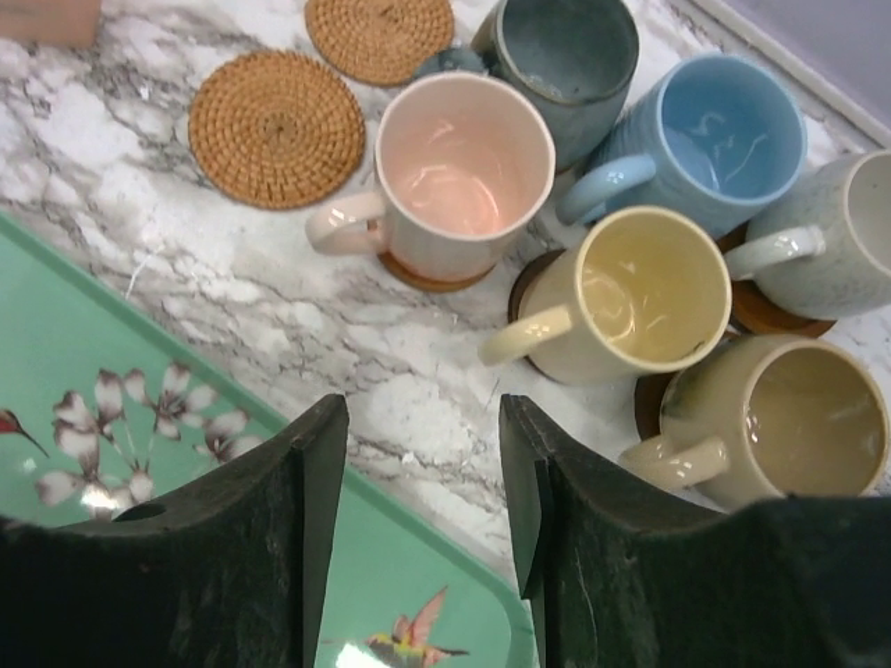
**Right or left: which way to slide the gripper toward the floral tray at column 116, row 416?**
left

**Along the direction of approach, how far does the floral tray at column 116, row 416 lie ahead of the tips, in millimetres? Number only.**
80

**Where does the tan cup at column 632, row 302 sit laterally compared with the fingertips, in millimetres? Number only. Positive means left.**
-126

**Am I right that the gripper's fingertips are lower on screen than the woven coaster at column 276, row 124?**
yes

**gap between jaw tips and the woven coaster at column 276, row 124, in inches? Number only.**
10.5

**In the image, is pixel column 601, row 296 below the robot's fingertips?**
no

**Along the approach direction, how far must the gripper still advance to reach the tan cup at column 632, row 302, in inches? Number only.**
6.1

